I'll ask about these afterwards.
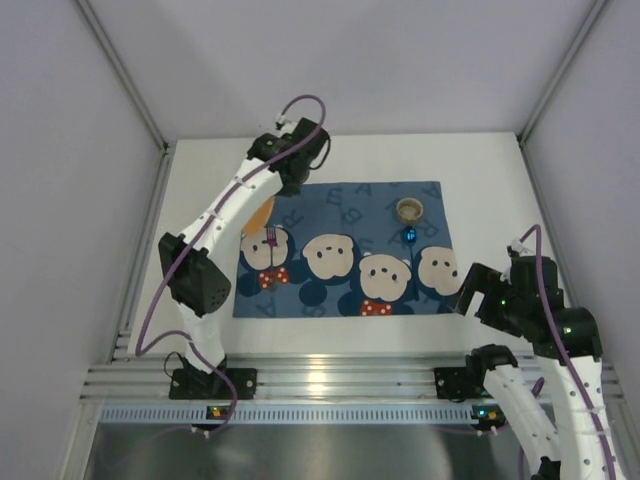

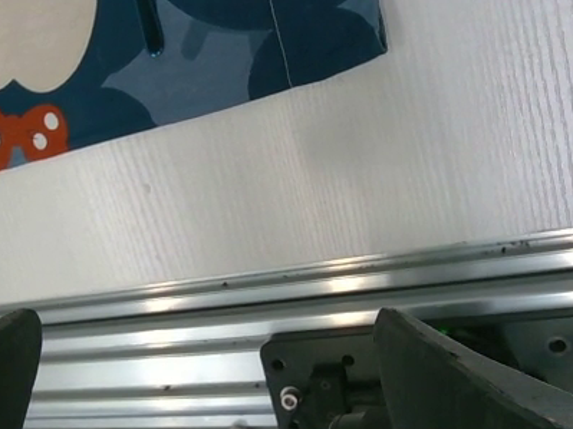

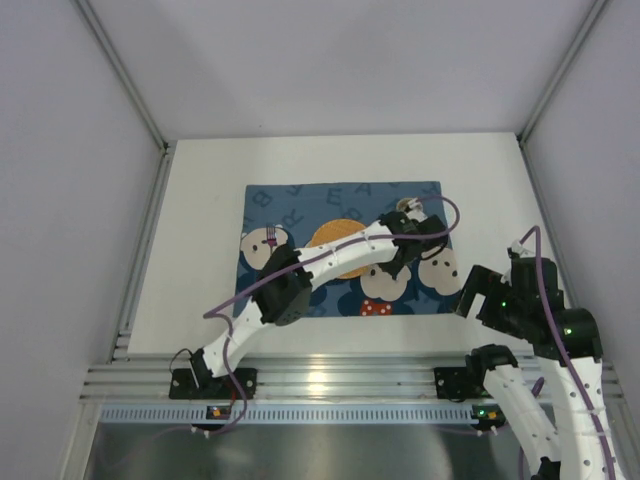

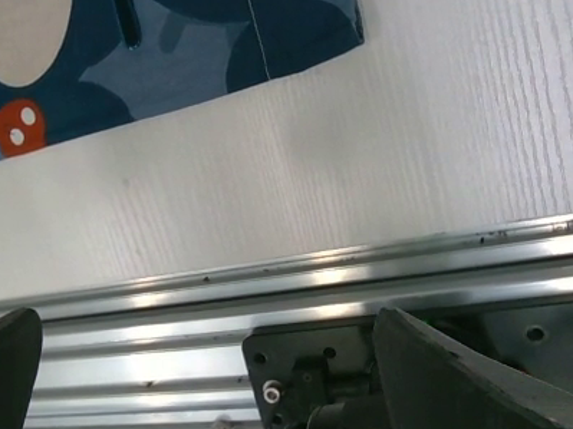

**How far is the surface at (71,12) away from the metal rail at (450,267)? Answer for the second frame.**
240 millimeters.

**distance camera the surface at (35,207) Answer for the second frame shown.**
338 millimeters.

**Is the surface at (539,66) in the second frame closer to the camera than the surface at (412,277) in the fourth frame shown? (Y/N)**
Y.

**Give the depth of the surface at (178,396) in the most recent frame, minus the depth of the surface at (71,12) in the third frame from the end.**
51 millimeters.

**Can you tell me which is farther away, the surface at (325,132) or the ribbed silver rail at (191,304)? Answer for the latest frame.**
The ribbed silver rail at (191,304).

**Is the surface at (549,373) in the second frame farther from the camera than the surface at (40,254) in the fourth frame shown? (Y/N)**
N.

